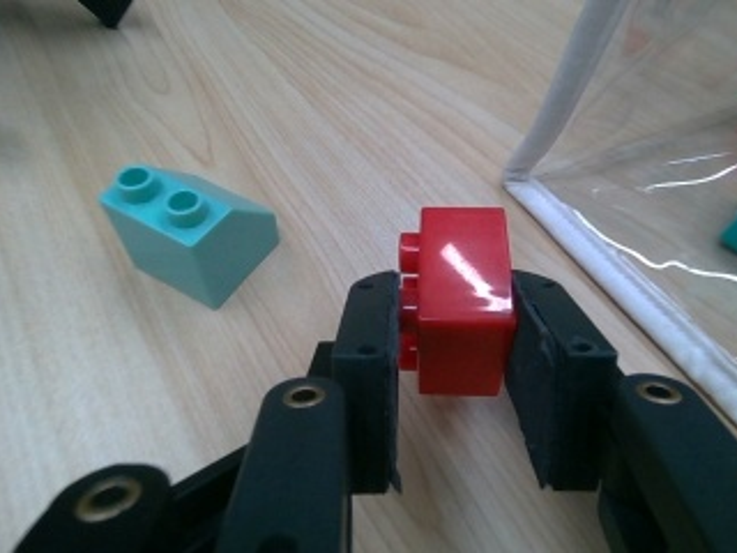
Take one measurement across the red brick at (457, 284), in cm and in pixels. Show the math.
Real size ≈ 3.6 cm
Edge pixels: (457, 208), (457, 392)
Size in the image = 392 − 208 = 184 px
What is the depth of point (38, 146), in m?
0.178
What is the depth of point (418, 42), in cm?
24.4
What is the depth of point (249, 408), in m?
0.129
